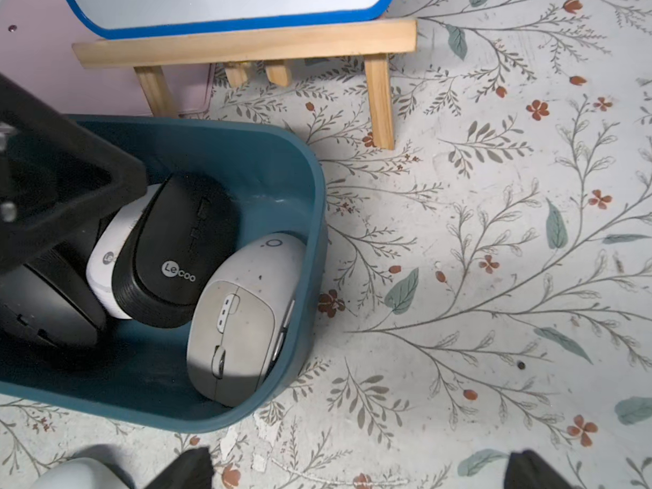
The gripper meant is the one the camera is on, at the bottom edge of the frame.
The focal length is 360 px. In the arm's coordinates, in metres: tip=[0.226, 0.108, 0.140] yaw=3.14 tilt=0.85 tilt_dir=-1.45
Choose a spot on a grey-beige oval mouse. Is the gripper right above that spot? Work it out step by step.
Grey-beige oval mouse: at (243, 310)
Spot straight below the gripper: (394, 441)
Gap right in the picture ≈ -0.083 m
Gap up in the picture ≈ 0.065 m
Picture right, in the arm's axes = (cos(yaw), sin(yaw)) = (cos(3.14), sin(3.14)) = (-1.000, 0.002)
Picture up, in the arm's axes = (-sin(yaw), cos(yaw)) = (-0.002, -1.000)
Move = gap right × picture right + gap up × picture up = -0.083 × (-1.000, 0.002) + 0.065 × (-0.002, -1.000) = (0.083, -0.065) m
New position = tip + move = (0.226, 0.108) + (0.083, -0.065) = (0.309, 0.043) m
Distance to move = √(0.083² + (-0.065)²) = 0.105 m
Lined up (within 0.02 m)? 0.105 ≥ 0.02, so no
